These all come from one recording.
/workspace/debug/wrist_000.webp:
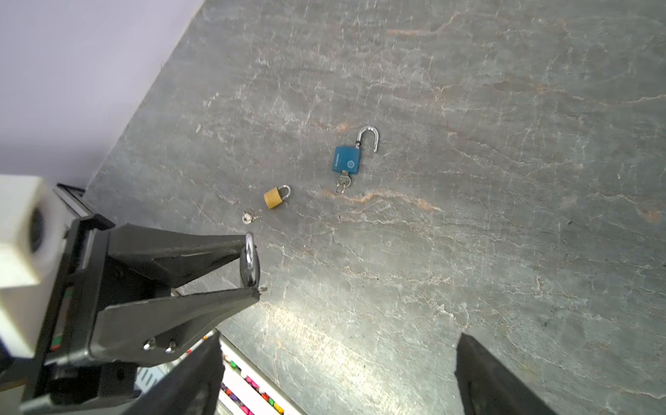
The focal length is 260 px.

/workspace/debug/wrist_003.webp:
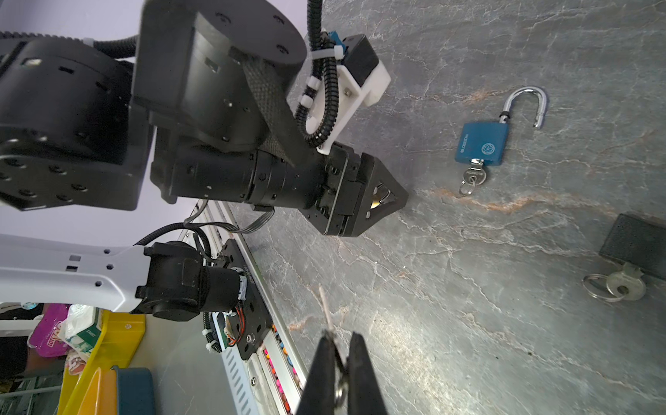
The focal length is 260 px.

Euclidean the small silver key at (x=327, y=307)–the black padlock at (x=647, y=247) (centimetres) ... 26
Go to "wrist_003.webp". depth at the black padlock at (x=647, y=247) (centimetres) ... 15
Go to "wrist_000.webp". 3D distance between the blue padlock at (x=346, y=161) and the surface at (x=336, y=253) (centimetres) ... 12
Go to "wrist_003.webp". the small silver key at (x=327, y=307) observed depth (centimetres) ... 30
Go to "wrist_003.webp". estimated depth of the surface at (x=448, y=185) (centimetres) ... 26
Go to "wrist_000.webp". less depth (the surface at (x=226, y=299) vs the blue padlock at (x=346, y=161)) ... surface at (x=226, y=299)
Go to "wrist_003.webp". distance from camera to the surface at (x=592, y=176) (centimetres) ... 19
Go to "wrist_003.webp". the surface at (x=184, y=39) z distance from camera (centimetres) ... 11
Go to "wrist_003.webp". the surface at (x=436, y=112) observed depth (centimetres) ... 29
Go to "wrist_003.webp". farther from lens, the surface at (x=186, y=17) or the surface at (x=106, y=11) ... surface at (x=106, y=11)
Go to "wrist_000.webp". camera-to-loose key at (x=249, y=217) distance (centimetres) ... 42
